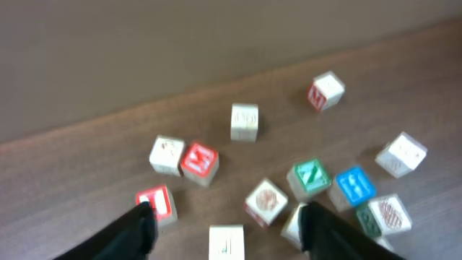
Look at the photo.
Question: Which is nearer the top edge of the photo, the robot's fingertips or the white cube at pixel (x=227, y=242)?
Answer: The robot's fingertips are closer to the top edge than the white cube at pixel (x=227, y=242).

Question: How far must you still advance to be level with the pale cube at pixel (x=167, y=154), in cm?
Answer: The pale cube at pixel (x=167, y=154): 13.6cm.

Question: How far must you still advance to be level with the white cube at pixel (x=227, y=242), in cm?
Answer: The white cube at pixel (x=227, y=242): 6.8cm.

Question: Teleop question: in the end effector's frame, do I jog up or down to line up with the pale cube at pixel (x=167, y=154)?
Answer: You'd move down.

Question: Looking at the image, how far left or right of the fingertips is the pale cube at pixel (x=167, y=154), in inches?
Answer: It's 2.6in to the left.

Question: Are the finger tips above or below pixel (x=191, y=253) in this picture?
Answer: In the picture, the finger tips are above pixel (x=191, y=253).

